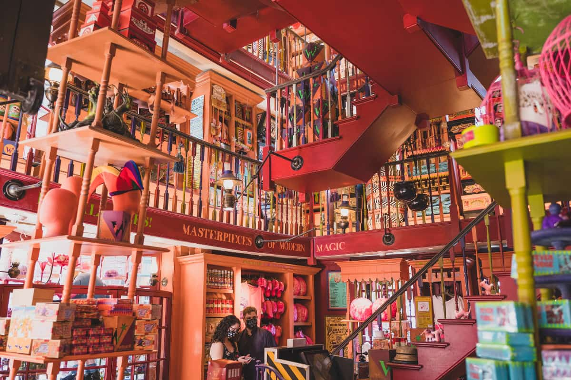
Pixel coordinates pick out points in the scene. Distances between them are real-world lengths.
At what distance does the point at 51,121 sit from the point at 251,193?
17.7 feet

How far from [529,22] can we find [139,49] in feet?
6.58

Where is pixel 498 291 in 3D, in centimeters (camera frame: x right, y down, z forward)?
(315, 150, 671)

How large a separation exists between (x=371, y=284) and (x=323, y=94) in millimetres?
3646

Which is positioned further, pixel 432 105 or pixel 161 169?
pixel 161 169

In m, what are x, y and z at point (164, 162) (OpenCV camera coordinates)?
(-0.78, -0.18, 2.95)

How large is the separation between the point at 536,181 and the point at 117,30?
2.30 metres

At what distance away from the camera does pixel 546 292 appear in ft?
5.60

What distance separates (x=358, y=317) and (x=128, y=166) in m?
4.78

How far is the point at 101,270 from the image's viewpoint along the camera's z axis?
21.6 ft

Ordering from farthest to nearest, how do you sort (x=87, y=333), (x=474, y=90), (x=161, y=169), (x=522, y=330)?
(x=161, y=169)
(x=474, y=90)
(x=87, y=333)
(x=522, y=330)

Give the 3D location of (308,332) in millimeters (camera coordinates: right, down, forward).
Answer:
(423, 2610, 8312)

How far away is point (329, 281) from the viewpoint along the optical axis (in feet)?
27.6

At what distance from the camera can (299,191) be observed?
612 centimetres

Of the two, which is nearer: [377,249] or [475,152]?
[475,152]

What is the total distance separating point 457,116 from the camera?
9.89 meters

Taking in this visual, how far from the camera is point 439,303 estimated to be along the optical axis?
804 centimetres

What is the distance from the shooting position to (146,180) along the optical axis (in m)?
2.86

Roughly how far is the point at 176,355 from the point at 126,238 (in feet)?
14.9

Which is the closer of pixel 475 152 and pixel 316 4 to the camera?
pixel 475 152

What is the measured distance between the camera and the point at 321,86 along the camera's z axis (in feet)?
18.1

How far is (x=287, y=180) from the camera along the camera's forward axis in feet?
18.2

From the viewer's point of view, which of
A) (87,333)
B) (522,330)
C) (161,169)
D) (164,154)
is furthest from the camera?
(161,169)
